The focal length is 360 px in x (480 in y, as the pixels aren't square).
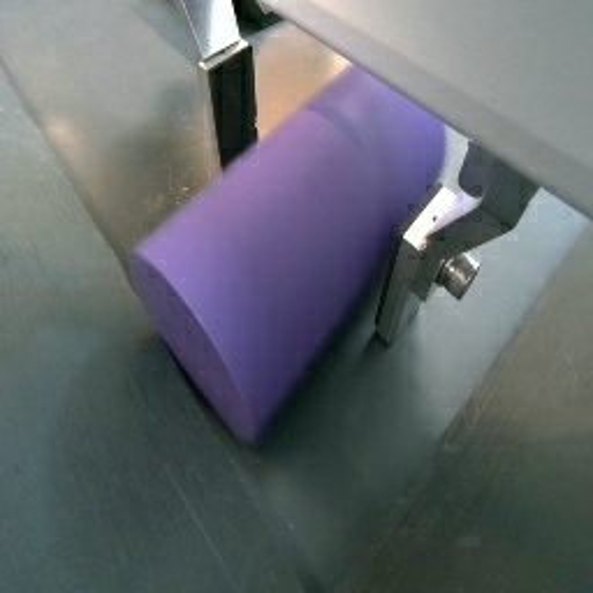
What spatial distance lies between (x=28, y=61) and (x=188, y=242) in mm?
213

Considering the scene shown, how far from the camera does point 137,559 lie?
0.067 m

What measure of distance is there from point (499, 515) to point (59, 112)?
0.240m

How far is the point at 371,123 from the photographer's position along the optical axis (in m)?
0.122

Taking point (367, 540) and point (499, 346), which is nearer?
point (367, 540)

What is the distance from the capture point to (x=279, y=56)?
0.225 metres

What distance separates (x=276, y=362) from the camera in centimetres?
9.3

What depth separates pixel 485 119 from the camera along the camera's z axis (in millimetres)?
62

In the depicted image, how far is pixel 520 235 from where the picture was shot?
15.1 cm

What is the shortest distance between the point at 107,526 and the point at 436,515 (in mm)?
71

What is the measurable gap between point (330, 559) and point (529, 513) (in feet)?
0.160

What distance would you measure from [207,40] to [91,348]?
0.342 ft

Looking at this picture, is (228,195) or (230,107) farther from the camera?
(230,107)

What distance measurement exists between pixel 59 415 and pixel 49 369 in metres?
0.011

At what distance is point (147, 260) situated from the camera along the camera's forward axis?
97 millimetres

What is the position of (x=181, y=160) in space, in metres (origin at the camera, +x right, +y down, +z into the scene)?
(-0.053, -0.050, 0.178)

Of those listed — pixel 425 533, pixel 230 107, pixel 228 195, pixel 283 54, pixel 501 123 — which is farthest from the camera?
pixel 283 54

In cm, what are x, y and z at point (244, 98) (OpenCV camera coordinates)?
(-2.0, -6.6, 16.1)

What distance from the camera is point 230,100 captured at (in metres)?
0.157

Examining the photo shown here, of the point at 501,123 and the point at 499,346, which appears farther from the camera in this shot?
the point at 499,346

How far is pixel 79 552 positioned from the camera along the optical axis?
62mm

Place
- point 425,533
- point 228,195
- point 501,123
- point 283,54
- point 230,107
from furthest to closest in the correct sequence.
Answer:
point 283,54 → point 230,107 → point 228,195 → point 425,533 → point 501,123

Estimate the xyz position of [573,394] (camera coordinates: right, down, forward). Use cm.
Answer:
(6.9, 1.8, 8.7)
